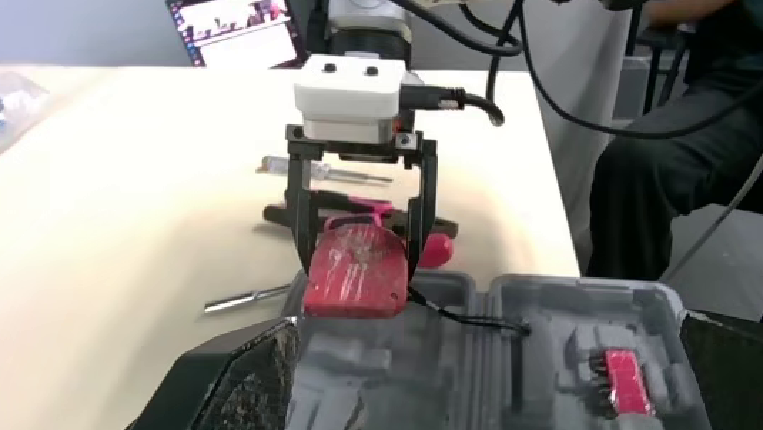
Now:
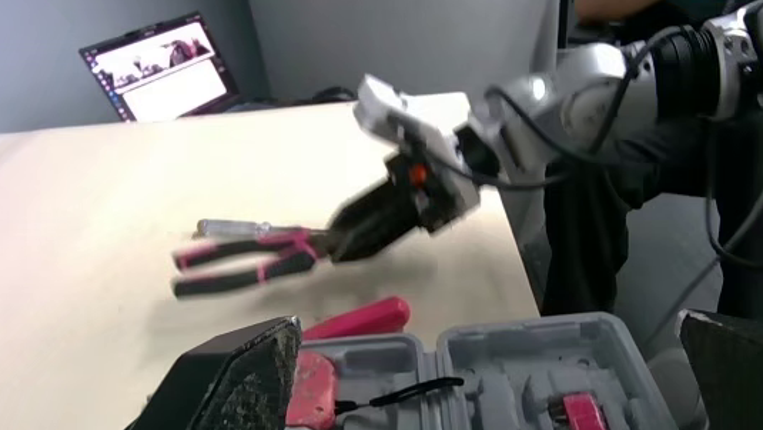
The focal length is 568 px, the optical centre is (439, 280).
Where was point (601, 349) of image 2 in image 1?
[651, 317]
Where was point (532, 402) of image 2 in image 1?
[574, 351]
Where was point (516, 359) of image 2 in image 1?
[562, 313]
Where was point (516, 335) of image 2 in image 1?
[569, 290]
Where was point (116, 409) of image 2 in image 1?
[178, 300]
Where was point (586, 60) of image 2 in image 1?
moved
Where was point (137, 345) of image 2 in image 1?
[204, 250]
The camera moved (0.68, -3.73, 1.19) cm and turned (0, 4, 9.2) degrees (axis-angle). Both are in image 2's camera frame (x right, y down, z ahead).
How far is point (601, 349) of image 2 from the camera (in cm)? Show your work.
In image 1: (651, 317)
Lens distortion: small
Without the rotation = (651, 317) rotated by (0, -4, -9.2) degrees = (610, 286)
Shift in y = 286 - 349 = -63 px
Pixels from centre = 286 - 280 = 6 px
Depth = (focal length × move down - pixels from centre × move ahead) / shift = (568 × (-3.73) - 6 × 1.19) / (-63) = (-2118.64 - 7.14) / (-63) = -2125.78 / (-63) = 33.7 cm
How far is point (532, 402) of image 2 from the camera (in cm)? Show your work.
In image 1: (574, 351)
Lens distortion: small
Without the rotation = (574, 351) rotated by (0, -4, -9.2) degrees = (542, 331)
Shift in y = 331 - 402 = -71 px
Pixels from centre = 331 - 280 = 51 px
Depth = (focal length × move down - pixels from centre × move ahead) / shift = (568 × (-3.73) - 51 × 1.19) / (-71) = (-2118.64 - 60.69) / (-71) = -2179.33 / (-71) = 30.7 cm
